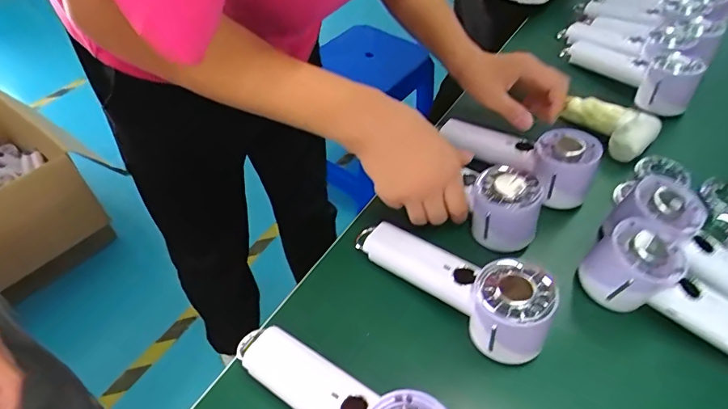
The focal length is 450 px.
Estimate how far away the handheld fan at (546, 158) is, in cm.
54.5
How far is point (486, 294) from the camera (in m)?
0.390
